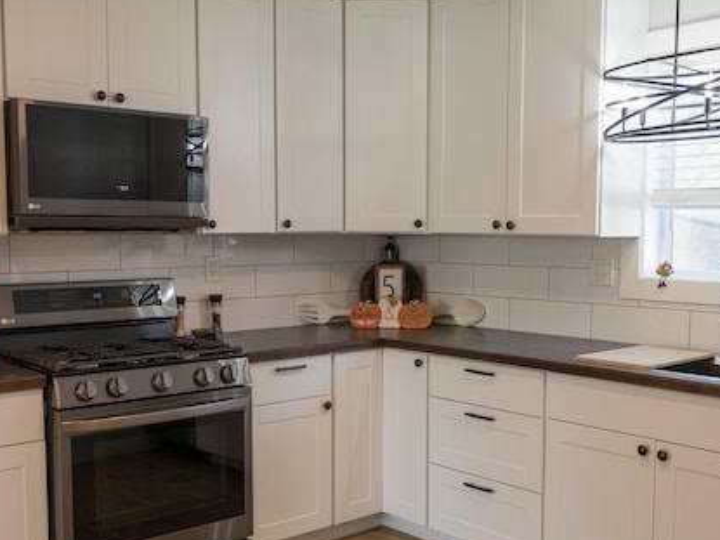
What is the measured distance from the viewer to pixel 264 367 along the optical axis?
132 inches

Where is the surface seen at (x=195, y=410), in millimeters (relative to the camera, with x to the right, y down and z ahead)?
(-571, 487, 3057)

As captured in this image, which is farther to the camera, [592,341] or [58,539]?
[592,341]

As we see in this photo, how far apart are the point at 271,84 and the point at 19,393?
64.5 inches

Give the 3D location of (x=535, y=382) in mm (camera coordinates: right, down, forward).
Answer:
(624, 402, 3132)

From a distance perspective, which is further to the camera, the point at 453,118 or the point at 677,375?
the point at 453,118

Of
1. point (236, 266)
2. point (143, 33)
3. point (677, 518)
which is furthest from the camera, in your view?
point (236, 266)

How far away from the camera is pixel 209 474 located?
3.15 metres

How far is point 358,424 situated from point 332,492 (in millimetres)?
295

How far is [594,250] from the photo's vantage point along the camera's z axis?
364cm

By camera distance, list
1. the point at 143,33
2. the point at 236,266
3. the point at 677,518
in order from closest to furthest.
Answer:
1. the point at 677,518
2. the point at 143,33
3. the point at 236,266

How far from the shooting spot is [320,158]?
12.6 ft

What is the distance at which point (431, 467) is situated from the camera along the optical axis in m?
3.55

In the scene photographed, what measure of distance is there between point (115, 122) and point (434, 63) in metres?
1.43

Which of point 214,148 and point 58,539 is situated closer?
point 58,539

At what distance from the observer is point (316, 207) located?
3.84m

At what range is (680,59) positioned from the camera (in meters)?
3.41

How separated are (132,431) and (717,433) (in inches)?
72.7

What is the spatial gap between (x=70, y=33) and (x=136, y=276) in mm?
979

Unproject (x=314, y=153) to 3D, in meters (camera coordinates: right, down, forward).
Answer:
(-0.19, -0.50, 3.83)

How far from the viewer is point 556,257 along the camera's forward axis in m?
3.78

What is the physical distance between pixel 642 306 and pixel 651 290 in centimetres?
7

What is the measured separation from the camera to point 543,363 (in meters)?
3.08
